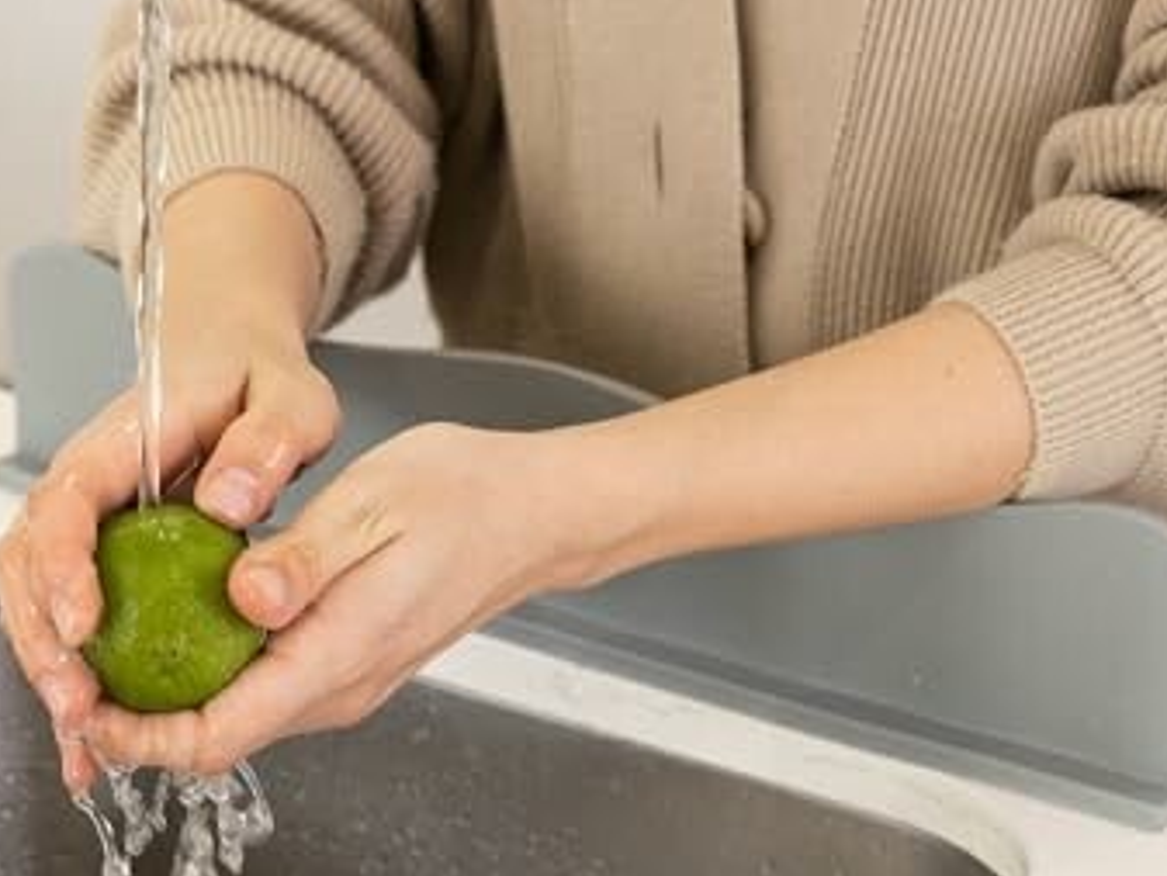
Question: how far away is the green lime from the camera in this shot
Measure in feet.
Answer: 5.1 ft

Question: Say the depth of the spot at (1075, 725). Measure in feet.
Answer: 5.6 ft

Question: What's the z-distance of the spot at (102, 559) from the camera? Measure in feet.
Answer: 5.2 ft

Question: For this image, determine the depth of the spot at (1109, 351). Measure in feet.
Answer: 5.5 ft

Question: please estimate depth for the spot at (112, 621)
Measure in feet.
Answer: 5.1 ft

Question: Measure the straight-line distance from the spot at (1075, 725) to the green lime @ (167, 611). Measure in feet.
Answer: 1.1 ft

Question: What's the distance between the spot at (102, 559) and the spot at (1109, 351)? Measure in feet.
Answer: 1.1 ft

